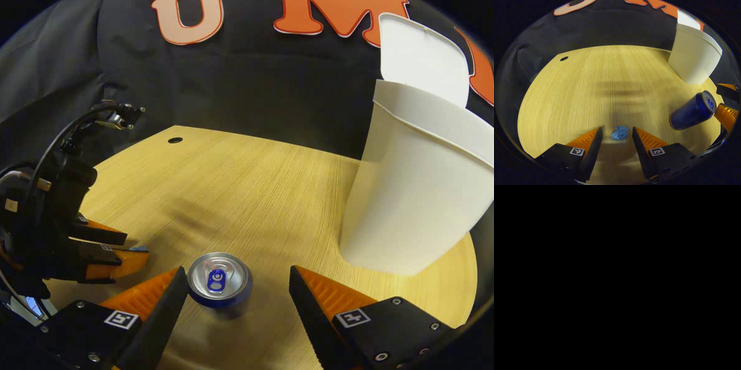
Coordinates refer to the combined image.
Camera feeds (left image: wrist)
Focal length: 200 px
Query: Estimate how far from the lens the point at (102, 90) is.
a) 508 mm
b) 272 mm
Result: a)
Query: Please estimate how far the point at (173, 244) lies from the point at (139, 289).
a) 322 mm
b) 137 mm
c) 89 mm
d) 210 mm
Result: d)
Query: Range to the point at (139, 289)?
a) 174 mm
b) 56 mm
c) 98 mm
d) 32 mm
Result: c)
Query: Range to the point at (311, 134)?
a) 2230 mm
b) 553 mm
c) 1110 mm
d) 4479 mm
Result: b)
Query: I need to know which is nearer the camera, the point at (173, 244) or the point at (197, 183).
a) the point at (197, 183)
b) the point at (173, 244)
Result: b)
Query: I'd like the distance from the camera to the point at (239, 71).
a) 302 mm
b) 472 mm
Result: b)
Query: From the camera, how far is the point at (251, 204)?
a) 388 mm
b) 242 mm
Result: a)
